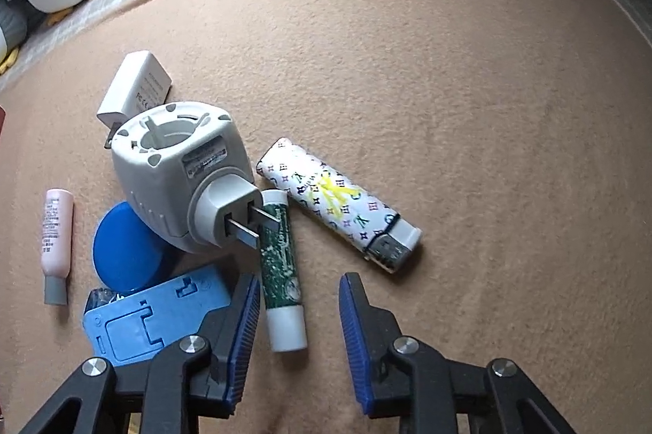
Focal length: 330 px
Of the green-and-white tube seen at column 281, row 276 and the pink tube seen at column 56, row 238, how many sit further left in the photo than the pink tube seen at column 56, row 238: one or none?
1) one
2) none
2

If this photo were flipped left to right, which half would the white charger seen at column 137, row 89 appear in, right or left?
1) right
2) left
1

To check whether a tray fits between them, you run a ruler from the patterned white lighter seen at column 340, row 206 toward the blue lid seen at column 129, row 249. Which way in the picture does it point, right or left?
1) left
2) right
1

If this image were shown on a transparent display and viewed from its front, is the patterned white lighter seen at column 340, row 206 to the right or left of the white charger seen at column 137, row 89?
1) left
2) right
2

A caption banner slides in from one edge of the photo. From which edge, top or bottom, must it come to cover the patterned white lighter seen at column 340, row 206 before the white charger seen at column 137, row 89?
1) bottom
2) top
1

